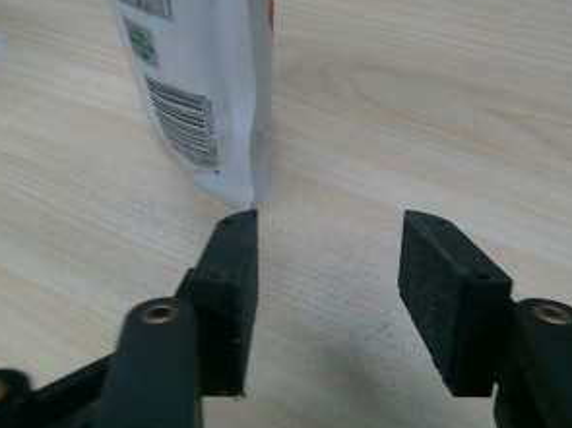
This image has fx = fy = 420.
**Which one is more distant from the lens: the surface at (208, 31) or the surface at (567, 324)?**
surface at (208, 31)

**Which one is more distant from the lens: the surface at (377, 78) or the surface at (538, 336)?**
surface at (377, 78)

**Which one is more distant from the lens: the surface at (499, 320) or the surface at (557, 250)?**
surface at (557, 250)

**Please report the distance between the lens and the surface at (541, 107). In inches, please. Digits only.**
7.4

